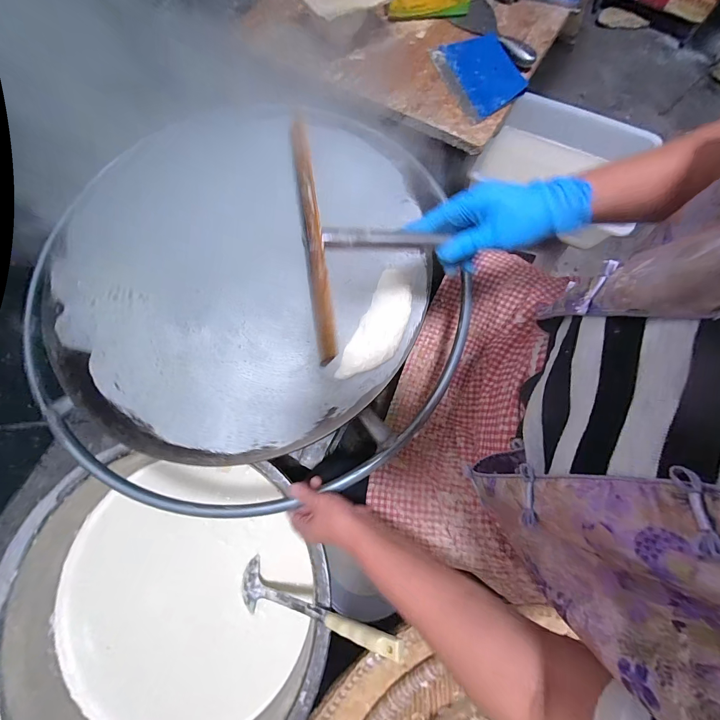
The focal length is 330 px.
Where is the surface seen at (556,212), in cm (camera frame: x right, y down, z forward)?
(18.8, -14.1, 31.3)

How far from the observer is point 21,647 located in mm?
537

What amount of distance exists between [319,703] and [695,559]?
1.855 ft

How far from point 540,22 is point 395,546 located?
0.956 m

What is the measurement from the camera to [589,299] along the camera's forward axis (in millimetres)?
247

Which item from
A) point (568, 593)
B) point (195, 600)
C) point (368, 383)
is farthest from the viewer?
point (195, 600)

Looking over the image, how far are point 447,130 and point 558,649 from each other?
28.24 inches

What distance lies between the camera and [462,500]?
44.5 centimetres

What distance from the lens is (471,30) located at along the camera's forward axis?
64.1 cm

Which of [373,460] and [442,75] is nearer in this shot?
[373,460]

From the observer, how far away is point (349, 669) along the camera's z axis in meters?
0.486

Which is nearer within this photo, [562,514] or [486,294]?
[562,514]

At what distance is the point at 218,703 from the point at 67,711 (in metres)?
0.236

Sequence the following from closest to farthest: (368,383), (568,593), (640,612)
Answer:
(640,612), (568,593), (368,383)

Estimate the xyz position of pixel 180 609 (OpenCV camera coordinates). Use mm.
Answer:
(-323, 449, 589)

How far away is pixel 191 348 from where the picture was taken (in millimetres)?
465

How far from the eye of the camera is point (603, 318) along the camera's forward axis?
9.36 inches

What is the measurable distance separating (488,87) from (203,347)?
668 mm

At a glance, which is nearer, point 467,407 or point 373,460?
point 373,460

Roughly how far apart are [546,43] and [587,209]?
570 millimetres

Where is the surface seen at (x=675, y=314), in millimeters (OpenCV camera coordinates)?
(188, -27, 195)

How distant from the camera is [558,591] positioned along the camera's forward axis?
0.237m

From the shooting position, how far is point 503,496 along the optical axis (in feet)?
0.829
